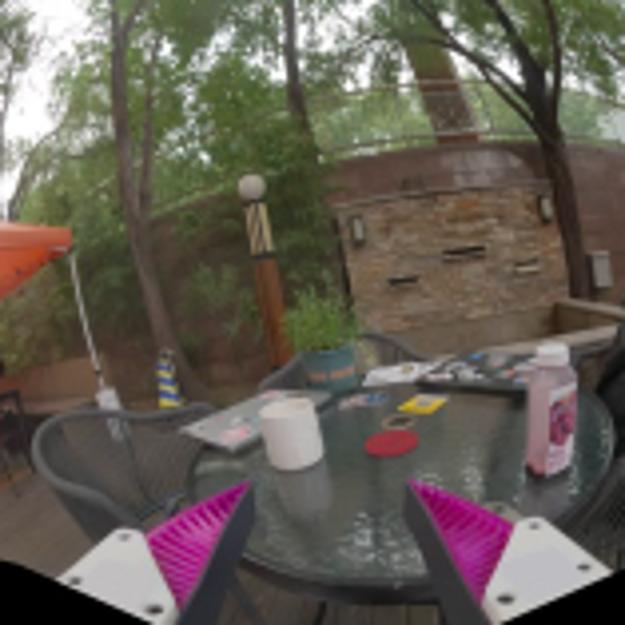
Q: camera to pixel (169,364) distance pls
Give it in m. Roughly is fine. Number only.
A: 3.4
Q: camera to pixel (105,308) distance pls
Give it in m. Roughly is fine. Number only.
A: 3.4
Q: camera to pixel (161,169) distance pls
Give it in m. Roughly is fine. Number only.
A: 3.2
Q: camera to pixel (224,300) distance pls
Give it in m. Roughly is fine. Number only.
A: 3.3
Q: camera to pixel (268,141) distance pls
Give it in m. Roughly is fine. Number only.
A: 3.1
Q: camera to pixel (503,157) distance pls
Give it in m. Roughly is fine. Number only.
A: 3.2
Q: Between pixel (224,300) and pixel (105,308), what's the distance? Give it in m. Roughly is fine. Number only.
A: 1.5
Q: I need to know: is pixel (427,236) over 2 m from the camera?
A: Yes.
